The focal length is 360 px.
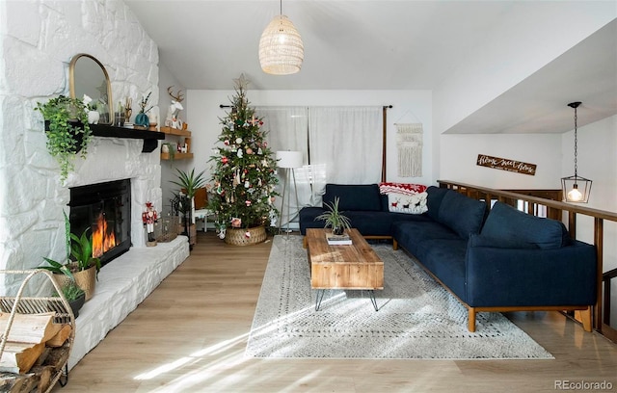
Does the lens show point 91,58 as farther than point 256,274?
No

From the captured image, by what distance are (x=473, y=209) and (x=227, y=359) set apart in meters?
2.66

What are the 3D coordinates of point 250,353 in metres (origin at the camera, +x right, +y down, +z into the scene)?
(-0.35, 0.96, 2.19)

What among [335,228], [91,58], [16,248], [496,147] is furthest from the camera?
[496,147]

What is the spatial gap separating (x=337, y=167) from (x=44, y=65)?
4.04 m

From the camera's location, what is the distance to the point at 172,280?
11.4 ft

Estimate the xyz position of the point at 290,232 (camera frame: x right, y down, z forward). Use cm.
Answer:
(-28, 57, 570)

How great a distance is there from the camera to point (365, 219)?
4758 millimetres

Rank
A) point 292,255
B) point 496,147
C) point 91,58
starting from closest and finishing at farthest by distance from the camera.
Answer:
point 91,58 → point 292,255 → point 496,147

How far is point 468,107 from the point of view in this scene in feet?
14.8

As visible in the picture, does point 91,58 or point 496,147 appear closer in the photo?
point 91,58

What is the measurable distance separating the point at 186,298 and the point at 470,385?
2.22m

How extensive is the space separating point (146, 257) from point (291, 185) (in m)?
2.80

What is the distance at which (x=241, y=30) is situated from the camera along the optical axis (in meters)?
4.06

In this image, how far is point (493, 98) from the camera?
3943 mm

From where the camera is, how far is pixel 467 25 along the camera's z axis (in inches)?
152

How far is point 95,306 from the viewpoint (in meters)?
2.28

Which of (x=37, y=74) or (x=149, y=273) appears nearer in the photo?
(x=37, y=74)

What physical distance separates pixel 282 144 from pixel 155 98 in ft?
7.02

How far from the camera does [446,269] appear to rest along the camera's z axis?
2.81 metres

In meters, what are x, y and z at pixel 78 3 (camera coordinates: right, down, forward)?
(-1.73, -1.46, 2.72)

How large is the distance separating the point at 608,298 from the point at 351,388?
2.61 metres

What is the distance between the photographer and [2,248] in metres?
2.04
